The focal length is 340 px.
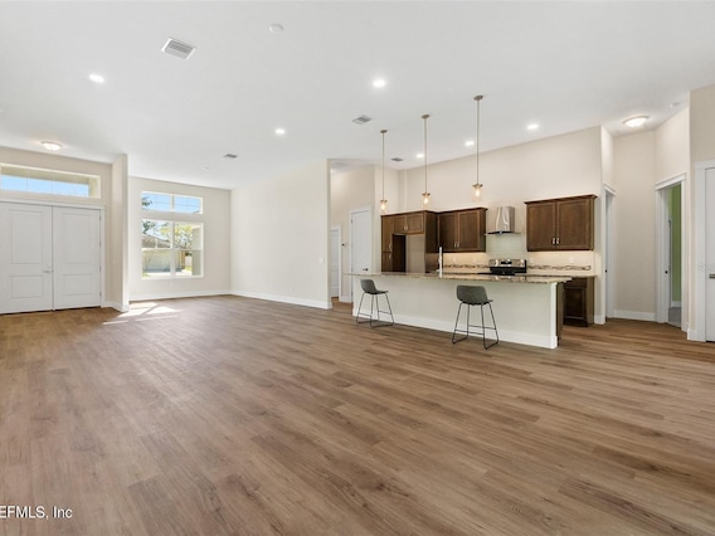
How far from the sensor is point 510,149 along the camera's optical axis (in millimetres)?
7486

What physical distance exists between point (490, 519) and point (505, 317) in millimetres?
3818

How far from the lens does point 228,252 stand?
1157 cm

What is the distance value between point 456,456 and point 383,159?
23.1ft

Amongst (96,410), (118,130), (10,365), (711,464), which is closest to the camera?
(711,464)

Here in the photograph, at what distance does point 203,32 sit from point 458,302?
16.1ft

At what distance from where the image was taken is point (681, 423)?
2.64 meters

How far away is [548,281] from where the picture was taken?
15.0 feet

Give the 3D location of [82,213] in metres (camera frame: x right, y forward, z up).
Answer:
(-6.61, 7.90, 1.31)

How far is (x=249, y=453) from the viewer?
210 cm

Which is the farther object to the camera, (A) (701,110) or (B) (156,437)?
(A) (701,110)

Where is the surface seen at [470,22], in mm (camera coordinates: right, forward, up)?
(1118, 3519, 2469)

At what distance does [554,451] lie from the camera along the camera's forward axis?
87.2 inches

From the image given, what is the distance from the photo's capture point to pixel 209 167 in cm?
875

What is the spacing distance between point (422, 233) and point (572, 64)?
14.1ft

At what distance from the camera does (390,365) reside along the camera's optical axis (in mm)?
3897

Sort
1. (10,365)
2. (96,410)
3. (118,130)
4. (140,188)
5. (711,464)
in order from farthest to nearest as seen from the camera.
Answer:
(140,188) > (118,130) > (10,365) > (96,410) > (711,464)

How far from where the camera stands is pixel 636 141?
6871 mm

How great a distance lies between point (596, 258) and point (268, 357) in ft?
19.6

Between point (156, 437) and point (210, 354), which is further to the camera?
point (210, 354)

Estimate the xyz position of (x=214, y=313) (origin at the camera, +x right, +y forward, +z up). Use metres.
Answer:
(-3.17, 7.43, -1.01)

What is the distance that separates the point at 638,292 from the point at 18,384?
9.44 meters

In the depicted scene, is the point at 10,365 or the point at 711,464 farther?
the point at 10,365
